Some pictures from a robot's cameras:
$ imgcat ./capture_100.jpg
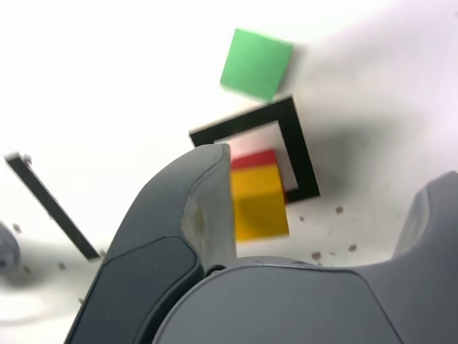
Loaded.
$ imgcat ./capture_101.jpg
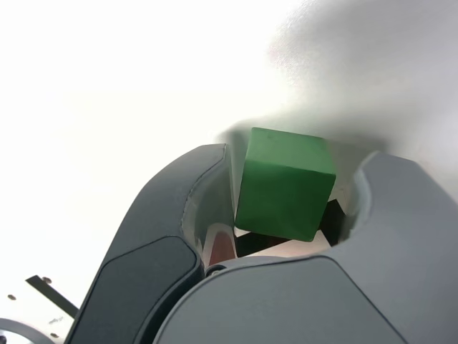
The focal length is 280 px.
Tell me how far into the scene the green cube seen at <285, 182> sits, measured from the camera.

Roughly 11.7 cm

